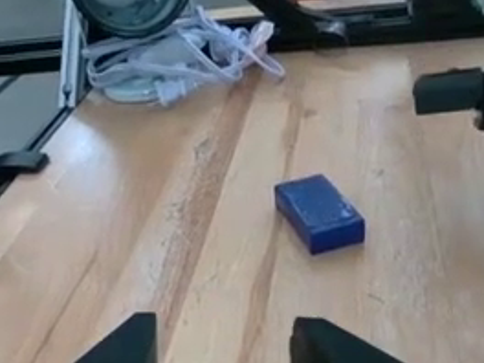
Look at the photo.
Input: Looking at the blue block seen at <327, 220>, how wide is it?
Output: 3.6 cm
